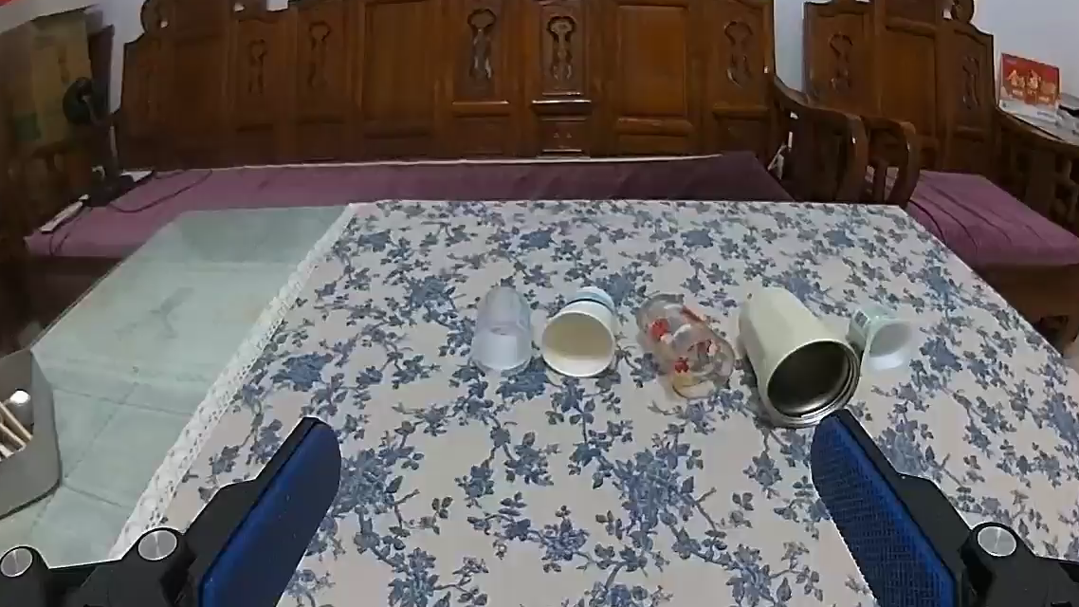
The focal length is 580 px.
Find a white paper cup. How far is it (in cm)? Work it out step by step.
Location: (578, 339)
Endpoints: (543, 331), (617, 335)
Size in the image = √((617 - 543)² + (335 - 331)²) = 74 px
True size ≈ 6.9 cm
Distance from the camera = focal length × true size / size in the image = 580 × 6.9 / 74 = 54.1 cm
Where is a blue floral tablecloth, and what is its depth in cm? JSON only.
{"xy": [576, 559], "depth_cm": 36.7}
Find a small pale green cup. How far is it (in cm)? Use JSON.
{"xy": [886, 336], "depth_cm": 55.3}
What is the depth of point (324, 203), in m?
1.268
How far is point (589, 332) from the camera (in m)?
0.539
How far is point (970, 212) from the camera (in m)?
1.176
